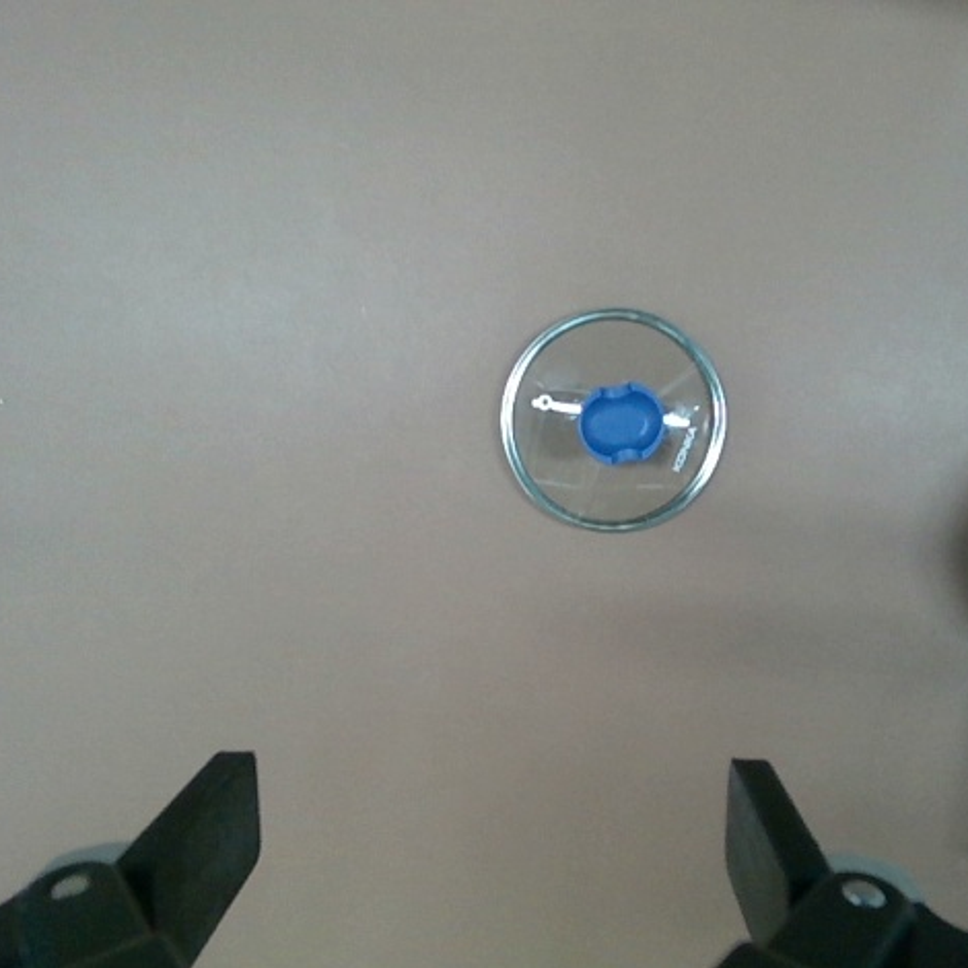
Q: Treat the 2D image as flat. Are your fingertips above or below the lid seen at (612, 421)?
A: Below
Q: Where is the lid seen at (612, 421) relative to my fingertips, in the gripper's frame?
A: 5.9 cm to the right, then 8.5 cm up, then 42.3 cm forward
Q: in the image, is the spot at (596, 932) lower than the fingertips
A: Yes
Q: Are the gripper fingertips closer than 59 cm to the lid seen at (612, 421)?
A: Yes
